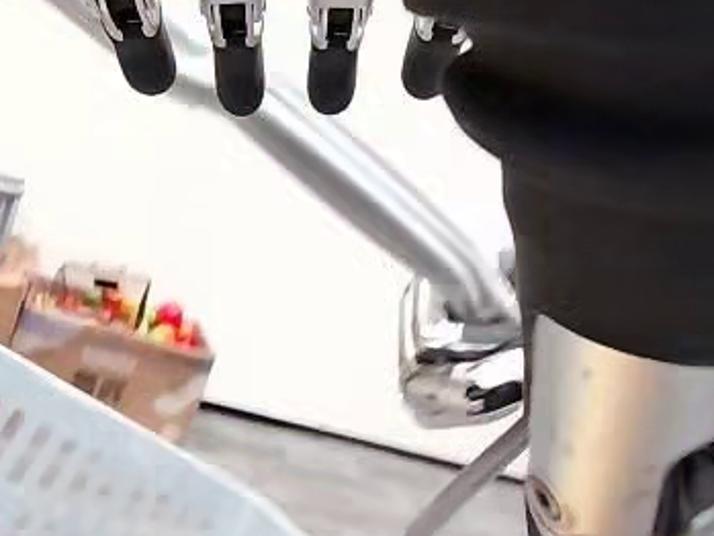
For the log: distance between the spot at <510, 297> and the spot at <586, 162> in inches? Answer in JSON.

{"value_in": 8.0}

Is the spot at <48, 453> less than 20 in from the camera? Answer in JSON.

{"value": true}

If I'm looking through this camera, how far away is the spot at <408, 379> in inches? Answer in JSON.

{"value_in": 10.8}

Could you estimate how far the spot at <639, 463> is from the camera in inches? Answer in JSON.

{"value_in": 4.5}

How far away does the spot at <520, 84> sit from the point where this was shot in inches? Answer in JSON.

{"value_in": 2.9}

What is the depth value of the spot at <586, 162> in inches? Answer in JSON.

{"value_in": 2.8}

The spot at <350, 43> or the spot at <510, 297>: which one is farther away from the camera? Answer in JSON.

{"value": "spot at <510, 297>"}

